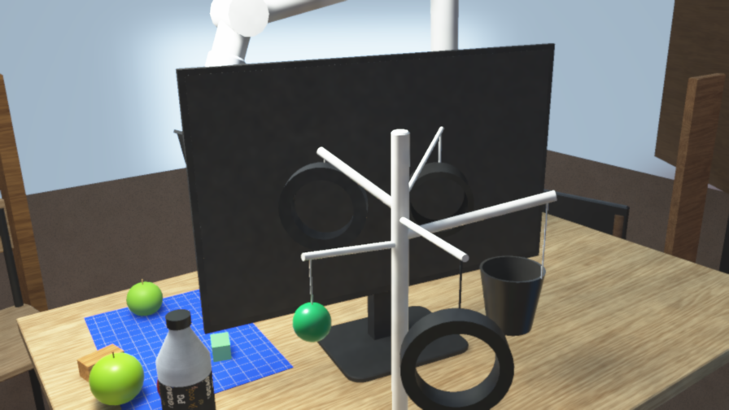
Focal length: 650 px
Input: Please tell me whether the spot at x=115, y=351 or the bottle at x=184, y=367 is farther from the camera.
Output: The spot at x=115, y=351
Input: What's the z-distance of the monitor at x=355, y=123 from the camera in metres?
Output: 0.943m
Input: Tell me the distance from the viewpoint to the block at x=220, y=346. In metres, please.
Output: 1.039m
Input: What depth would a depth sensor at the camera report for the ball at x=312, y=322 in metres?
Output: 0.690m
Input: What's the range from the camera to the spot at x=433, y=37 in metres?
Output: 1.230m
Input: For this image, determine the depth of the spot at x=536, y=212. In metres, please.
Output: 1.149m
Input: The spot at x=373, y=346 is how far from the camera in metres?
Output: 1.064m
